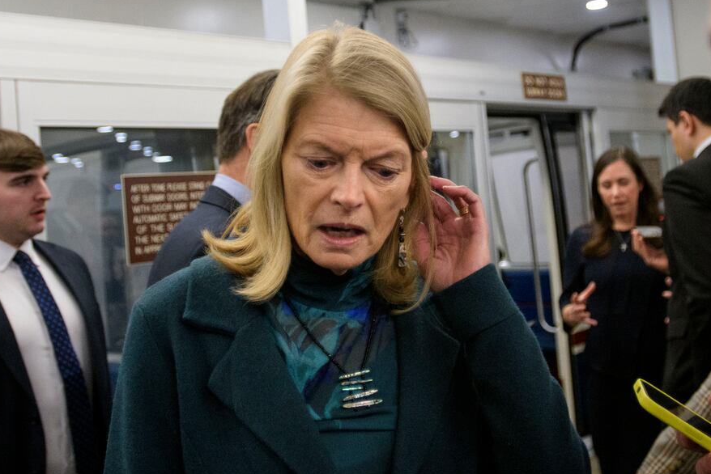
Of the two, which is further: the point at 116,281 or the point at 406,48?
the point at 406,48

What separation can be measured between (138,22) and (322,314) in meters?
5.31

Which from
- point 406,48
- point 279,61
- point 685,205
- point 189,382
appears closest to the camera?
point 189,382

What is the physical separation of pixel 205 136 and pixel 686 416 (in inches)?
106

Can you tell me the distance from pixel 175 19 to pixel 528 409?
5740 millimetres

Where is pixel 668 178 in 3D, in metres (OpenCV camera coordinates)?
(1.14, -0.21, 3.05)

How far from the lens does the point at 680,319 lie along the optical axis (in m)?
3.00

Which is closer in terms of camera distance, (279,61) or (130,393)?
(130,393)

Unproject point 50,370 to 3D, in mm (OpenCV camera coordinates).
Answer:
(-998, 436, 2720)

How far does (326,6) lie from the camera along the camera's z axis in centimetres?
758

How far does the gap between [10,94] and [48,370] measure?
42.3 inches

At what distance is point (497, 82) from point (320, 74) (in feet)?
13.0

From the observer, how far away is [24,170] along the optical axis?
278 centimetres

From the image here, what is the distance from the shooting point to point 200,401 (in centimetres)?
132

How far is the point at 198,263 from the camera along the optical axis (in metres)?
1.46

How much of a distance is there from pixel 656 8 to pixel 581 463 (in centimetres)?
668

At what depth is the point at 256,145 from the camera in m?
1.52

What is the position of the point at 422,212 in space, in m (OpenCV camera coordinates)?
(0.12, -0.05, 1.53)

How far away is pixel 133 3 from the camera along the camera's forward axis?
246 inches

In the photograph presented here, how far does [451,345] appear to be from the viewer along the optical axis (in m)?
1.43

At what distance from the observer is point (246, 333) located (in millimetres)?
1356

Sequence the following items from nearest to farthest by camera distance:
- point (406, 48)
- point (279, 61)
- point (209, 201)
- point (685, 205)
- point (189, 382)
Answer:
point (189, 382), point (209, 201), point (685, 205), point (279, 61), point (406, 48)
